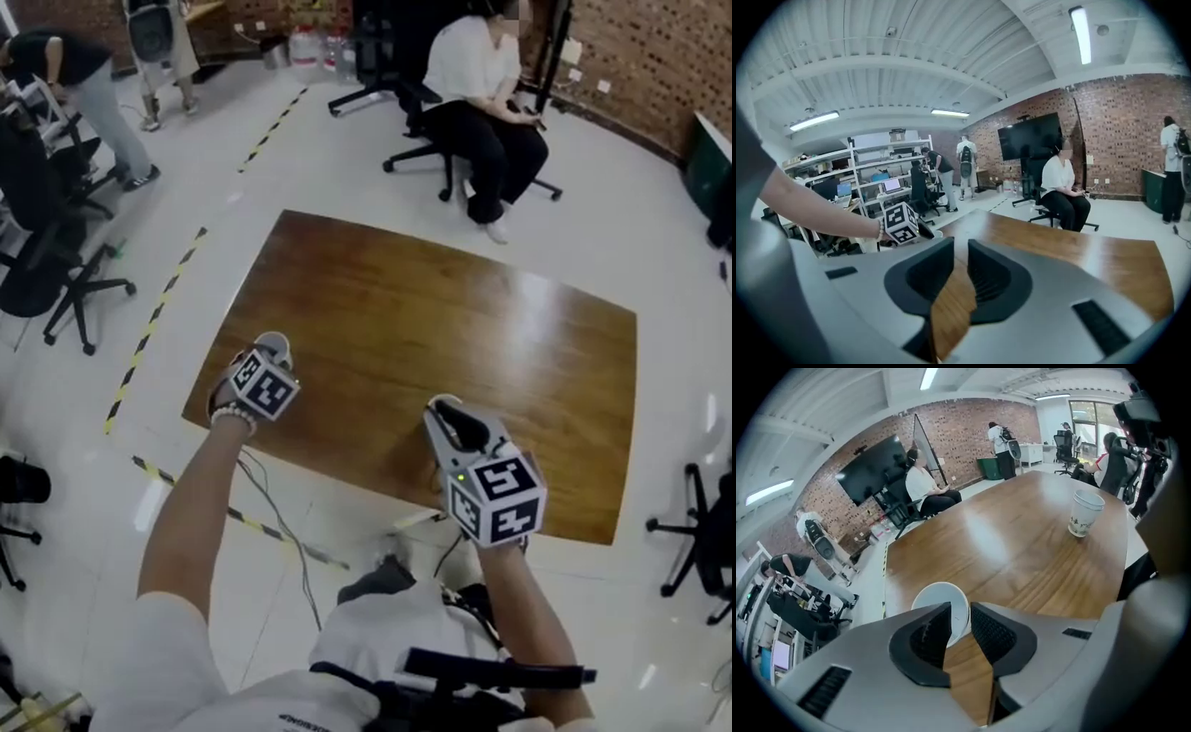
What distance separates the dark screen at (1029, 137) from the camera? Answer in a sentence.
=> The distance from the camera to the dark screen at (1029, 137) is 6.0 ft.
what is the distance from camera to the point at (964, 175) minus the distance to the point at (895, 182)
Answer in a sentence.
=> The point at (964, 175) sits deeper in the scene than the point at (895, 182), by 2.2 ft.
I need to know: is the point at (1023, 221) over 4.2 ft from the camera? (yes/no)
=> No
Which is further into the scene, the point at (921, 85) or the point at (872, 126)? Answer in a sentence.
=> Looking at the point at (921, 85) and the point at (872, 126), the one further back is the point at (872, 126).
